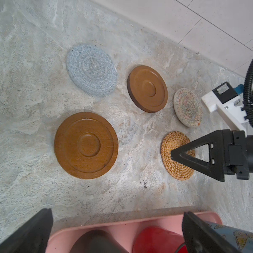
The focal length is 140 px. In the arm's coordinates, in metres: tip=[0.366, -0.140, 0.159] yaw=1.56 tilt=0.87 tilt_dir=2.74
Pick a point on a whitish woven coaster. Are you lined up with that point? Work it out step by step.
Whitish woven coaster: pixel (187, 107)
Going straight down, the gripper lands at: (76, 197)
Gap right in the picture: about 0.274 m
Gap up in the picture: about 0.203 m
Picture right, in the arm's axes = (cos(yaw), sin(yaw)) = (cos(1.56), sin(1.56)) = (0.011, 1.000)
Picture up, in the arm's axes = (-sin(yaw), cos(yaw)) = (-1.000, 0.011)
Move = gap right * picture right + gap up * picture up = 0.274 * (0.011, 1.000) + 0.203 * (-1.000, 0.011) = (-0.200, 0.276) m
Goal = tip + move = (0.366, -0.140) + (-0.200, 0.276) = (0.166, 0.136) m
Distance to move = sqrt((-0.200)^2 + 0.276^2) = 0.341 m
Lined up (within 0.02 m)? 0.341 >= 0.02, so no
